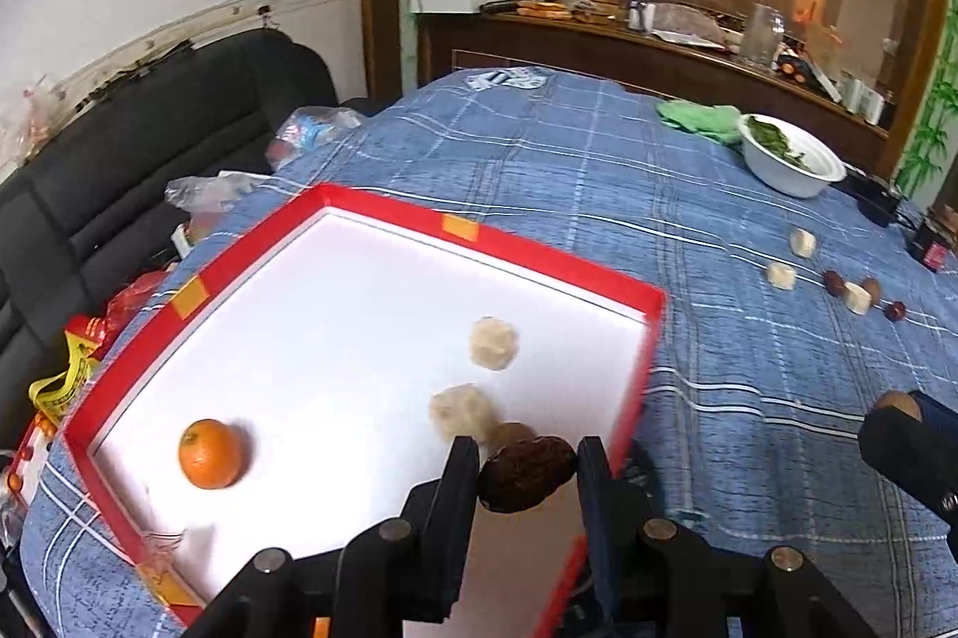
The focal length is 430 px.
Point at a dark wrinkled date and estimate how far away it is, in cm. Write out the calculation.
Location: (522, 474)
Edges: (484, 504), (564, 441)
Size in pixels = √((564 − 484)² + (504 − 441)²) = 102 px
True size ≈ 2.9 cm
Depth = focal length × true size ÷ size in pixels = 430 × 2.9 ÷ 102 = 12.2 cm
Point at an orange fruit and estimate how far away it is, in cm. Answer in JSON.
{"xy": [211, 455], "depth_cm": 13.9}
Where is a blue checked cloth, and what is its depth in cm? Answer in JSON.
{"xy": [764, 383], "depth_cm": 22.7}
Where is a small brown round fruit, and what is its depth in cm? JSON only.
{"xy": [833, 280], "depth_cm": 29.2}
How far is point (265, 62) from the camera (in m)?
0.79
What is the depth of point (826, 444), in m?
0.20
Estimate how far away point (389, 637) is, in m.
0.05
